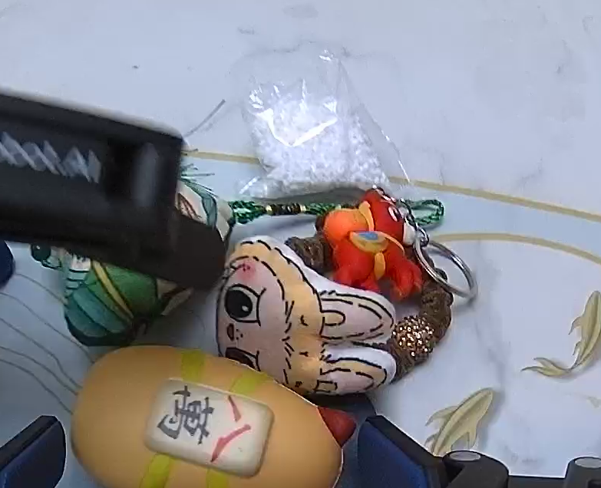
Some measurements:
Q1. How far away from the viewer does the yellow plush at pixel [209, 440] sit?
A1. approx. 5.1 inches

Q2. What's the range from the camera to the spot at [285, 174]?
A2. approx. 8.8 inches

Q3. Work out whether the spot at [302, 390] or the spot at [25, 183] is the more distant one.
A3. the spot at [302, 390]

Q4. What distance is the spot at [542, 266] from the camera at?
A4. approx. 8.7 inches

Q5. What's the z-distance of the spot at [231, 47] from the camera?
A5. approx. 12.1 inches

